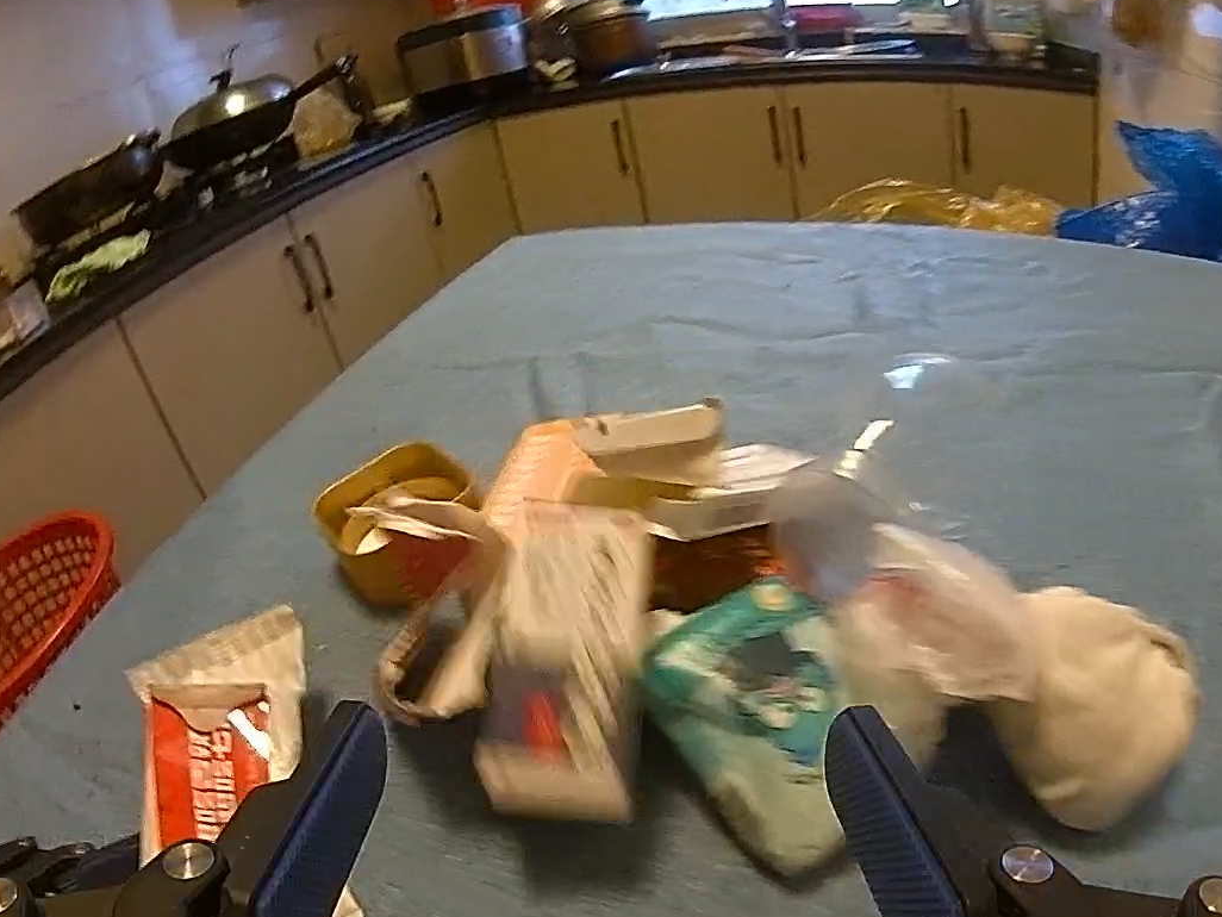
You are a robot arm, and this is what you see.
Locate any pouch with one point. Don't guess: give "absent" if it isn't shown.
213,746

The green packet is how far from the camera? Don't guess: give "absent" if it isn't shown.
0.183 m

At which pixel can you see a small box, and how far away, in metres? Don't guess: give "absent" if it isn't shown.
559,686, 0.178 m

